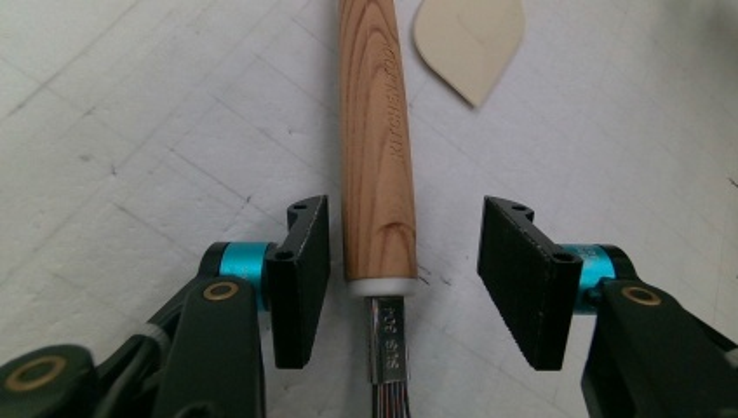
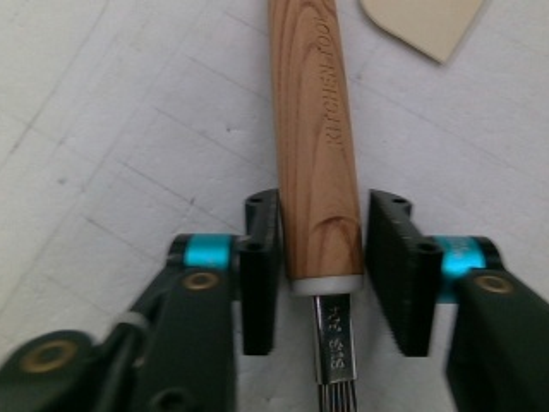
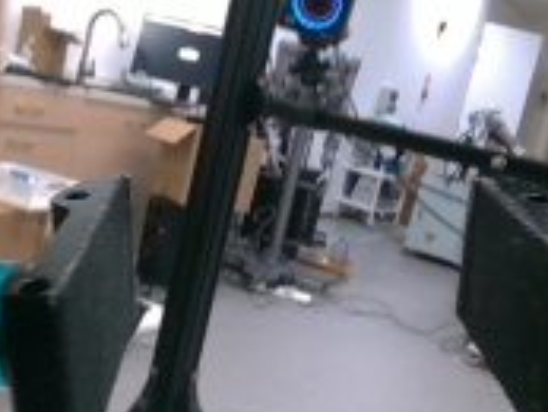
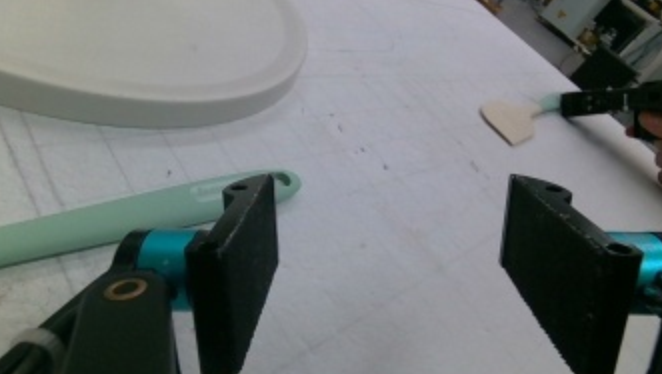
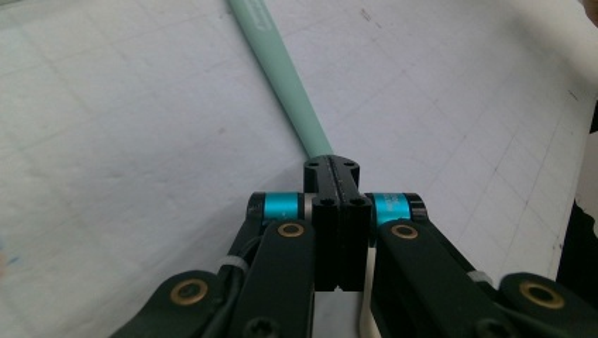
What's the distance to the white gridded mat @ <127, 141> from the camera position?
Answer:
9.5 cm
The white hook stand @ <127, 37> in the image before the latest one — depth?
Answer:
17.5 cm
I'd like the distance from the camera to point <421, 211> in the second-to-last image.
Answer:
20.4 cm
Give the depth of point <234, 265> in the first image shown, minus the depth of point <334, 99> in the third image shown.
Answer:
-131.8 cm
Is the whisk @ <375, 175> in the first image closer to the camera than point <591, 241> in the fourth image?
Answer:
no
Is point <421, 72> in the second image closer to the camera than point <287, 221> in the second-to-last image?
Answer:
yes
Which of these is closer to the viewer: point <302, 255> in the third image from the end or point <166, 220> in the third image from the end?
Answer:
point <166, 220> in the third image from the end
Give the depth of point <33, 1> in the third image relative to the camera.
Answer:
326.0 cm
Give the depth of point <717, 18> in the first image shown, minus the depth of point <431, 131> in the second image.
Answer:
12.4 cm
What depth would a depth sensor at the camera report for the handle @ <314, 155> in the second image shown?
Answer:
9.4 cm
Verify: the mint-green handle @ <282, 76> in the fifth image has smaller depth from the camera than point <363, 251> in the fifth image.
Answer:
no
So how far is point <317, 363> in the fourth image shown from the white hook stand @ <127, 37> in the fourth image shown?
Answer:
14.3 cm
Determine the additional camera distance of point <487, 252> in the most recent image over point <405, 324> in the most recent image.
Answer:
7.3 cm
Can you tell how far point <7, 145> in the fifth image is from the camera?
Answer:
8.2 cm
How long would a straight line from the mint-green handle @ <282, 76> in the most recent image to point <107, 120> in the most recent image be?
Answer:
6.5 cm
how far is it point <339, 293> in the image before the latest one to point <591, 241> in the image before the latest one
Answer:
9.4 cm
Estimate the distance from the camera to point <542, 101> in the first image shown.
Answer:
16.0 cm
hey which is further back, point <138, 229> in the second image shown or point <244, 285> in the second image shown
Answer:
point <138, 229> in the second image shown
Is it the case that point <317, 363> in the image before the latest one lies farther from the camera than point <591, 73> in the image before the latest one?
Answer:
no
